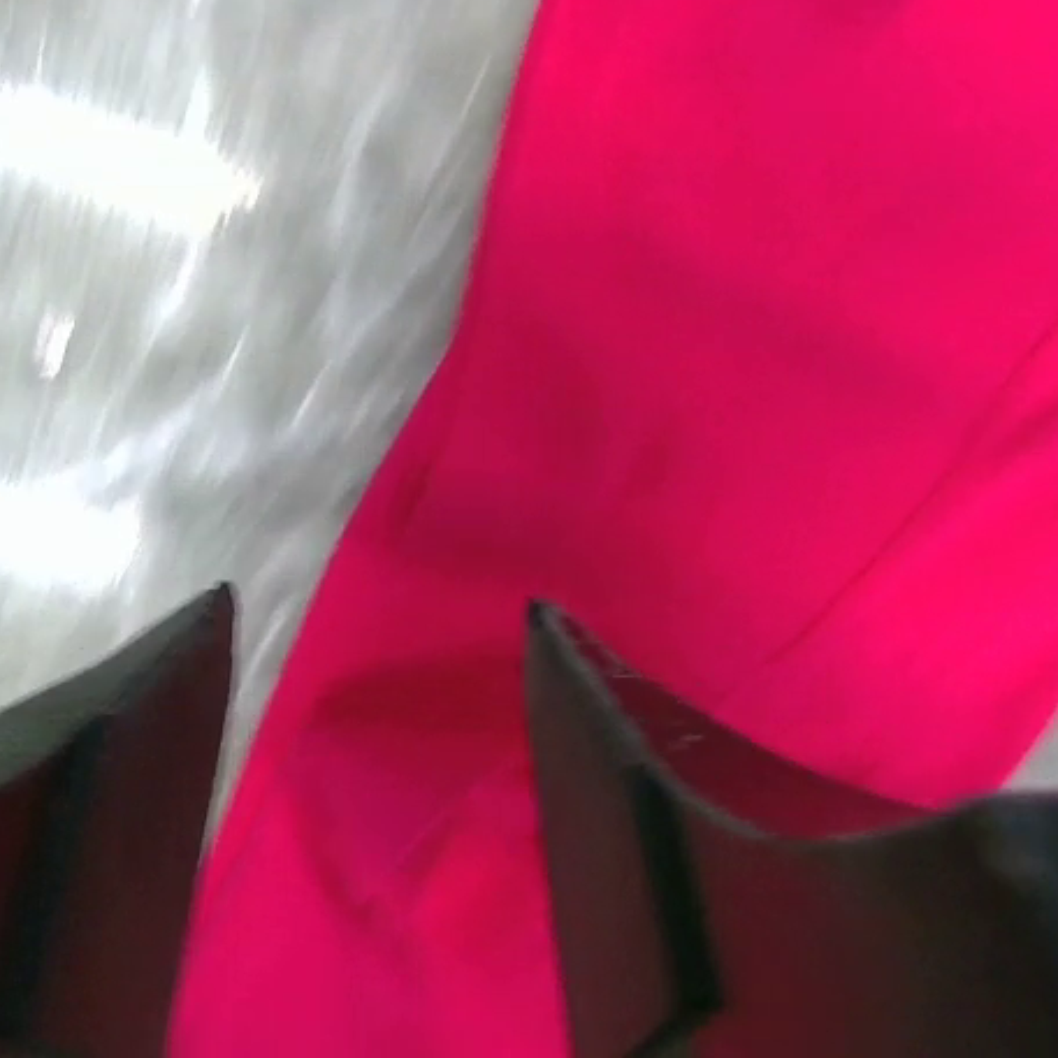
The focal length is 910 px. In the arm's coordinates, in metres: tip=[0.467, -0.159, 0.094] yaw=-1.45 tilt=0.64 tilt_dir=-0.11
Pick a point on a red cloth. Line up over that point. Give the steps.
Red cloth: at (792, 397)
Spot straight below the gripper: (338, 495)
Gap right in the image ≈ 0.115 m
Gap up in the image ≈ 0.024 m
Image right, in the arm's axes = (cos(yaw), sin(yaw)) = (cos(-1.45), sin(-1.45)) = (0.121, -0.993)
Image up, in the arm's axes = (-sin(yaw), cos(yaw)) = (0.993, 0.121)
Move = gap right * image right + gap up * image up = 0.115 * (0.121, -0.993) + 0.024 * (0.993, 0.121) = (0.038, -0.111) m
Goal = tip + move = (0.467, -0.159) + (0.038, -0.111) = (0.505, -0.270) m
Distance to move = sqrt(0.038^2 + (-0.111)^2) = 0.117 m
Already lined up (within 0.02 m)? 0.117 >= 0.02, so no
